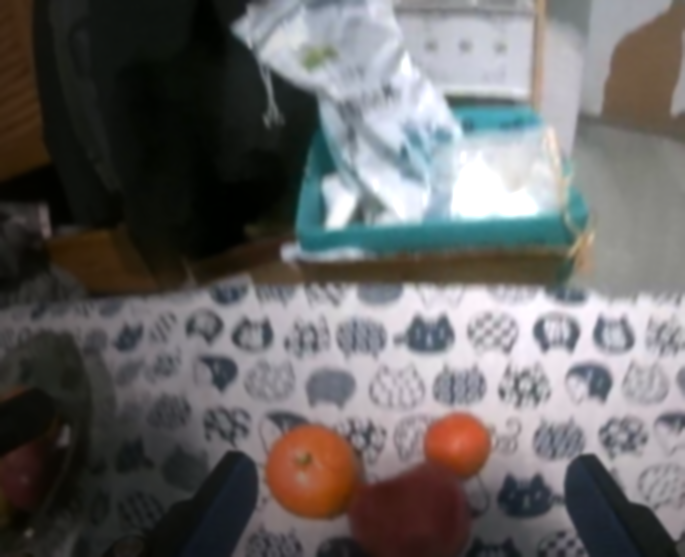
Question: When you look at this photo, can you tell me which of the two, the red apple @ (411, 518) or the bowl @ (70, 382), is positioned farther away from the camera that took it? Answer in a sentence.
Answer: Of the red apple @ (411, 518) and the bowl @ (70, 382), the more distant from the viewpoint is the bowl.

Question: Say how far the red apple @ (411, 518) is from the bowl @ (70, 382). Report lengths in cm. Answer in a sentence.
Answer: The distance of the red apple @ (411, 518) from the bowl @ (70, 382) is about 38.9 cm.

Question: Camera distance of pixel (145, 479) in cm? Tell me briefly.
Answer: Pixel (145, 479) lies at roughly 28.5 cm from the camera.

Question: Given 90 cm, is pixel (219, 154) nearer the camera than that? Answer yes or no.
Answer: Yes.

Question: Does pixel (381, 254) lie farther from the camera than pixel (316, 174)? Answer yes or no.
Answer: No.

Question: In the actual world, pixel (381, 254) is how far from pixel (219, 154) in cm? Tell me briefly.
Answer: Between pixel (381, 254) and pixel (219, 154), the distance is 33.5 cm.

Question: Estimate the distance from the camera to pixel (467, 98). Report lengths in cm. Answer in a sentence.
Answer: In this image, the depth of pixel (467, 98) is roughly 66.8 cm.

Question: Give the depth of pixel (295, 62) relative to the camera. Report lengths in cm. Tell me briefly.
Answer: Pixel (295, 62) is at a depth of 46.5 cm.

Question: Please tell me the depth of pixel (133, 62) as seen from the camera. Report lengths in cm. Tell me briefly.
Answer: The camera sees pixel (133, 62) at a depth of 47.5 cm.

